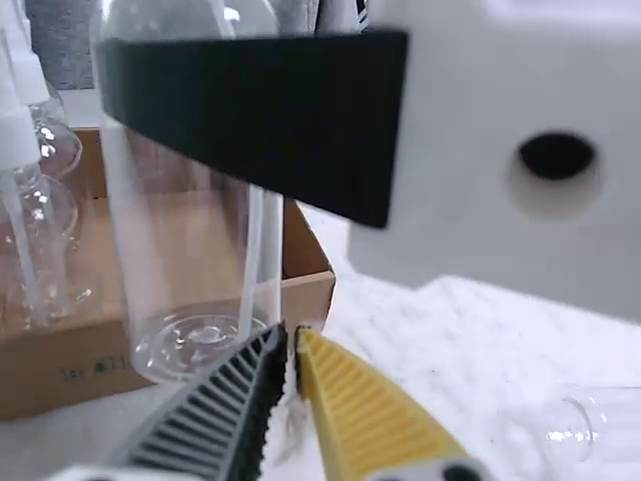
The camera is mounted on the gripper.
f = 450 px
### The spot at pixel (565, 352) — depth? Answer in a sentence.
The estimated depth of the spot at pixel (565, 352) from the camera is 10.6 inches.

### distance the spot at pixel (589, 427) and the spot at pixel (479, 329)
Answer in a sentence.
The spot at pixel (479, 329) lies at a distance from the spot at pixel (589, 427) of about 2.9 inches.

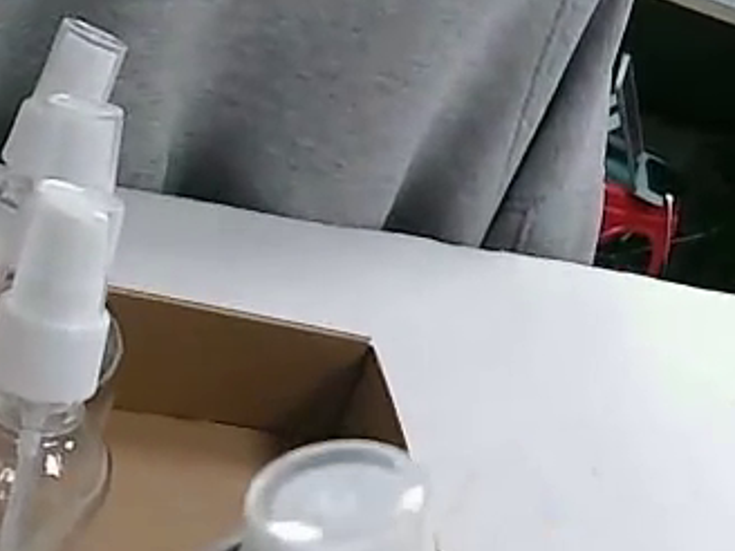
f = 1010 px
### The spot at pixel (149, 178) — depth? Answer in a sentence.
The estimated depth of the spot at pixel (149, 178) from the camera is 20.9 inches.

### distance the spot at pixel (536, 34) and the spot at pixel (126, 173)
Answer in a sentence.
The spot at pixel (126, 173) lies at a distance from the spot at pixel (536, 34) of about 8.8 inches.

